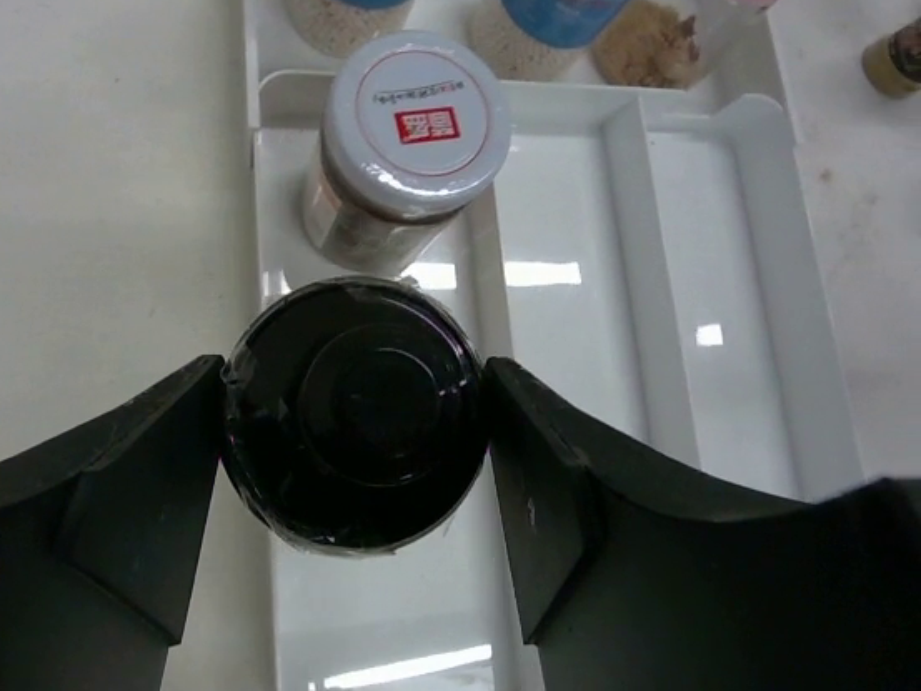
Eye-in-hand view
| the white lid at (415, 112) width (real) | 59 mm. |
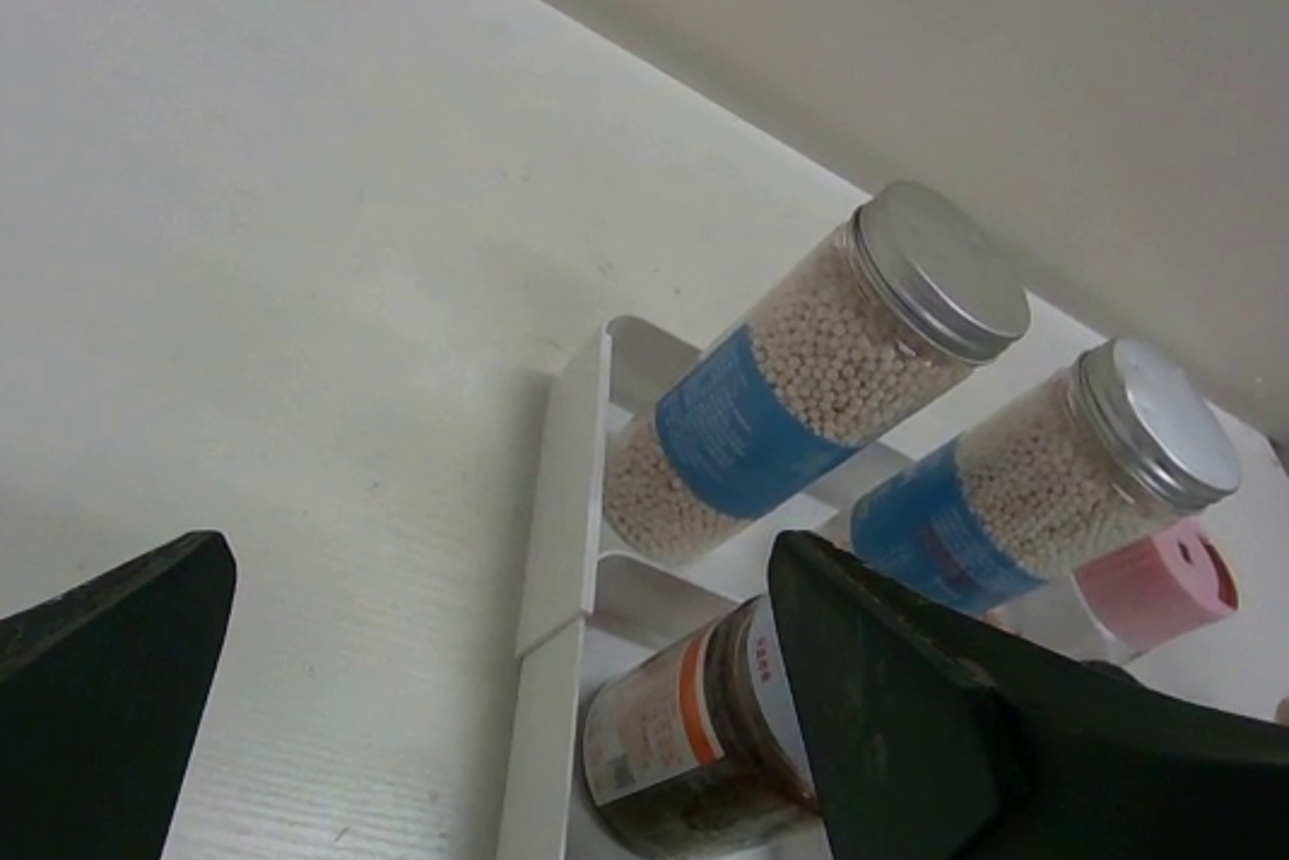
| the blue-labelled jar at (907, 302) width (real) | 54 mm. |
